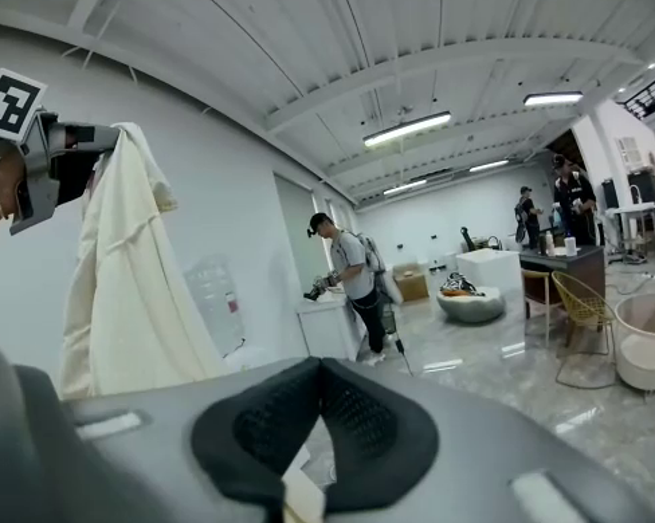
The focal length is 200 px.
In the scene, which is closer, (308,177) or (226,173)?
(226,173)

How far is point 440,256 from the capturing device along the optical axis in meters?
4.468

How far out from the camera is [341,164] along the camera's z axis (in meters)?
3.427

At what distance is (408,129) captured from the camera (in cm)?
211.0

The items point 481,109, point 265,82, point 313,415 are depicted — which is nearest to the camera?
point 313,415

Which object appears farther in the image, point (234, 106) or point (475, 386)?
point (234, 106)

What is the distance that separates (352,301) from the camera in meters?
1.863

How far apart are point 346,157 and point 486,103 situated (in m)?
2.427

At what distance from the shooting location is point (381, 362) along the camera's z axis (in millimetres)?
1908

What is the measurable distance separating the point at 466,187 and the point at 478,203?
478mm

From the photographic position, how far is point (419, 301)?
351.1 centimetres

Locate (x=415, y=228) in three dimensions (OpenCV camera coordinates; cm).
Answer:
(209.8, -78.0, 458.9)

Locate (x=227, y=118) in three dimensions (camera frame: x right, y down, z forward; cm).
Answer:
(-97.4, -140.0, 160.8)

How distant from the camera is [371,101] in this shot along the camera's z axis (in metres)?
1.956

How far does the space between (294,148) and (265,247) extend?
5.128 ft

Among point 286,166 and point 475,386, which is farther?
point 286,166

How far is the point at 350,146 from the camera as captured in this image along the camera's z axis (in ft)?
9.742

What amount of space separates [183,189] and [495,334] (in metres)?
2.939

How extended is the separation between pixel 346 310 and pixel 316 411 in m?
1.876

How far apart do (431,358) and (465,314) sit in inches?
28.92

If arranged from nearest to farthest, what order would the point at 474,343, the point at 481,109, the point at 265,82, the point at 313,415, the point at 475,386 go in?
the point at 313,415, the point at 475,386, the point at 265,82, the point at 474,343, the point at 481,109

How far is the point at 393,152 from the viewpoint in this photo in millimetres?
3092

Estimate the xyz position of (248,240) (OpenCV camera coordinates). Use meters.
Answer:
(-0.657, -0.174, 1.623)
